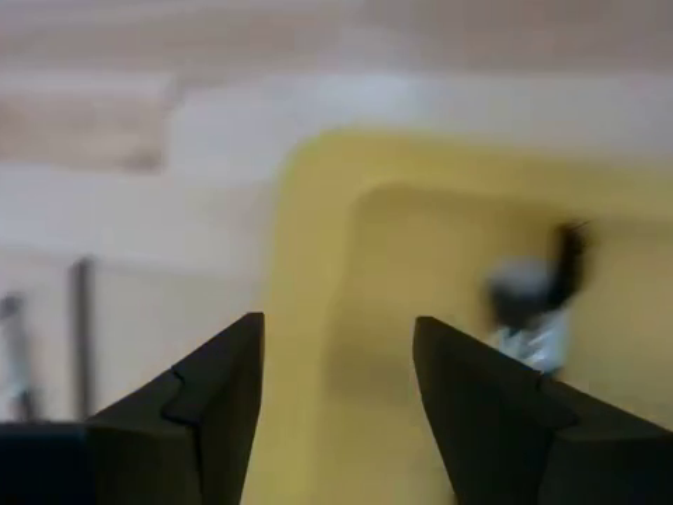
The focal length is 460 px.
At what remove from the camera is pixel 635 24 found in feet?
0.527

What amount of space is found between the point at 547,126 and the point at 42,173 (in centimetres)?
22.7

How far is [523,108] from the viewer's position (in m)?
0.170

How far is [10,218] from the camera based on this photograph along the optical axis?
22.1 centimetres

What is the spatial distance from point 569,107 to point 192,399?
16.2 centimetres

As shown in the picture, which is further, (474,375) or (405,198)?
(405,198)

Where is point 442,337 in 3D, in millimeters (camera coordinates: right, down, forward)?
(21, 17, 92)

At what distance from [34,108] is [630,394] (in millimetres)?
285

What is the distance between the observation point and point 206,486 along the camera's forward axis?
61mm

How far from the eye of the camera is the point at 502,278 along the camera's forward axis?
175 mm

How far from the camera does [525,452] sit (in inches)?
2.57

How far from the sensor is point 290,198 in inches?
7.48

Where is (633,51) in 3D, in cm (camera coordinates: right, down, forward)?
(9.9, -6.8, 16.1)

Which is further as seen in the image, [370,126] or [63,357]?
[63,357]

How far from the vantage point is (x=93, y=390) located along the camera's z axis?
0.721 feet

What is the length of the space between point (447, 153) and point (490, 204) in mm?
25

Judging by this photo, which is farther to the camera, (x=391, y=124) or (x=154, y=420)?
(x=391, y=124)

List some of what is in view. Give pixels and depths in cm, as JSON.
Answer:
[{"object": "brushes", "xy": [17, 354], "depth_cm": 22.8}]
